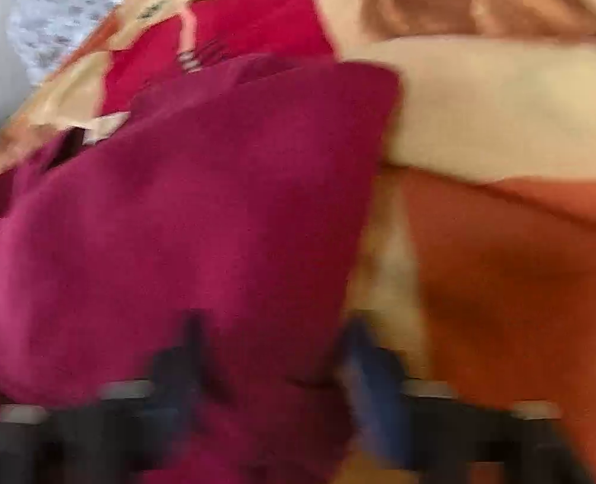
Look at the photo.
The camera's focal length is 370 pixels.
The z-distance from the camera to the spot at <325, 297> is 12.1 cm.
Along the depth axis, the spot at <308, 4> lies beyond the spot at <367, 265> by 9.5 cm.
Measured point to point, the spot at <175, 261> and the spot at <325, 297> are 5.8 cm apart.
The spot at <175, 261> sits 13.4 cm from the camera.
